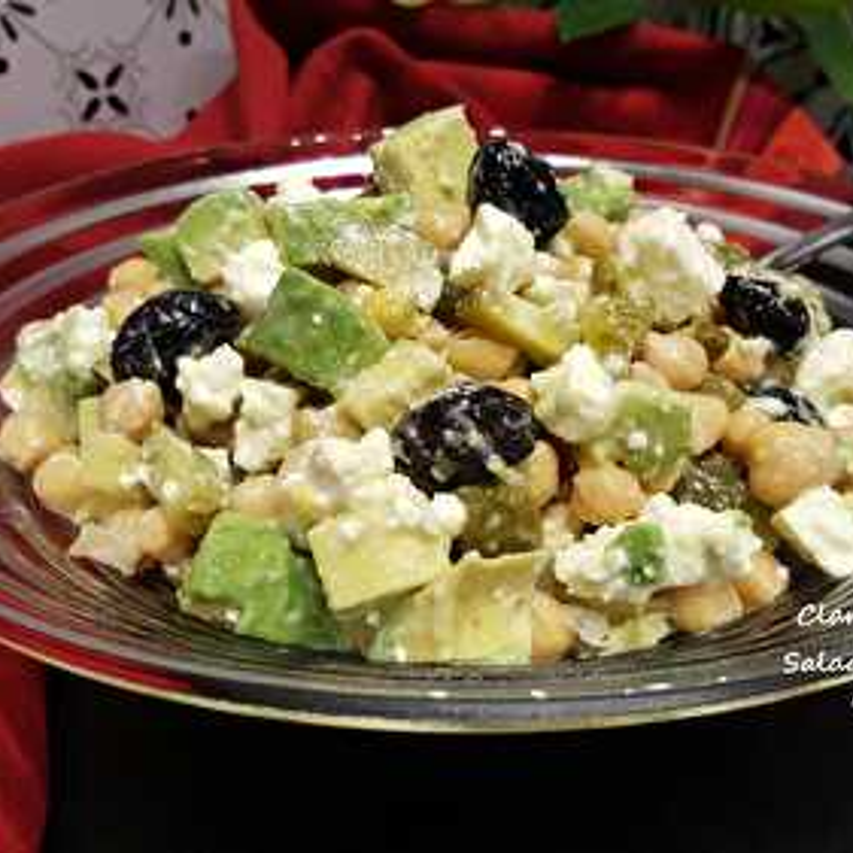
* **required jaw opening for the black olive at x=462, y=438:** 1.7cm.
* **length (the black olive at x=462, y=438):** 2.4cm.
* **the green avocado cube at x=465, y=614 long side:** 3.3cm.
